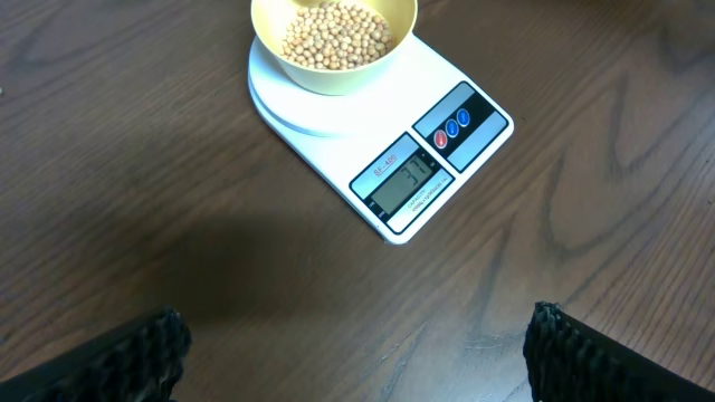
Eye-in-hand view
Comparing the bowl at (336, 80) and the surface at (676, 176), the more distant object is the surface at (676, 176).
Weighing the surface at (223, 229) against the surface at (485, 18) for camera distance, the nearer is the surface at (223, 229).
In this image, the depth of the surface at (515, 37) is roughly 14.1 inches.
Between the surface at (209, 28) and the surface at (565, 354), the one that lies farther from the camera is the surface at (209, 28).
The distance from the camera to the surface at (554, 57) is 13.8 inches.
Straight-line distance, the bowl at (336, 80) to the surface at (565, 354): 8.6 inches.
